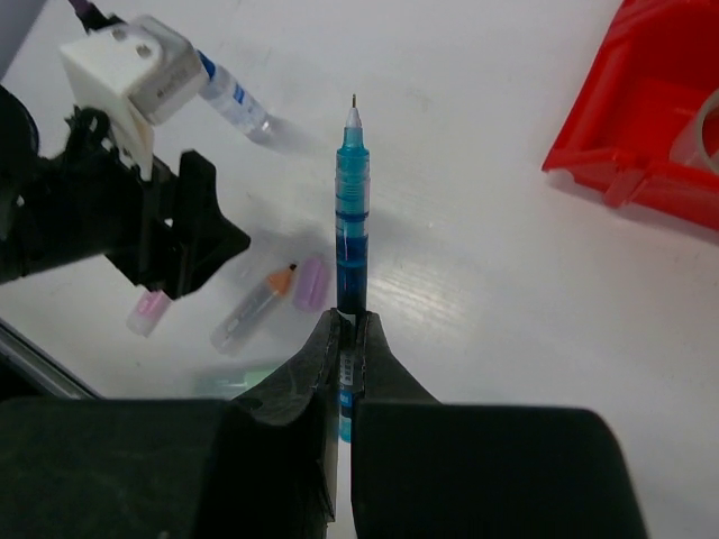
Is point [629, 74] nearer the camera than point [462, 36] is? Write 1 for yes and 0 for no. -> 1
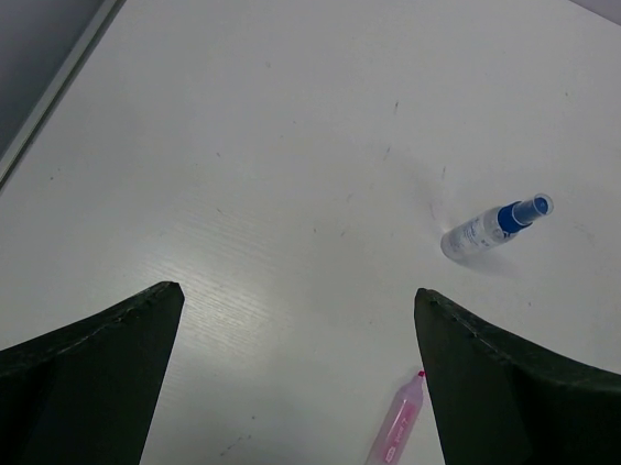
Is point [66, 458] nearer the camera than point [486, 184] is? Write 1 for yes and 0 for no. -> 1
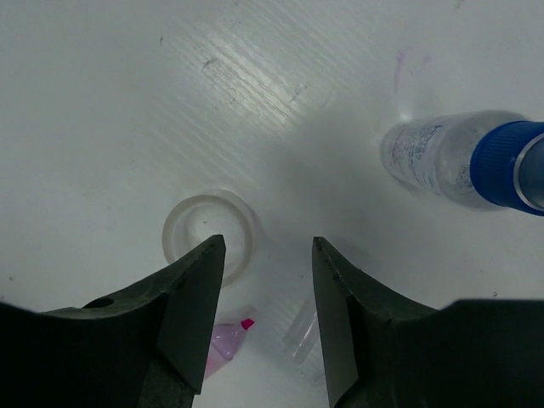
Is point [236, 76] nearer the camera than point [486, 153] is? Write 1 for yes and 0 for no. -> 0
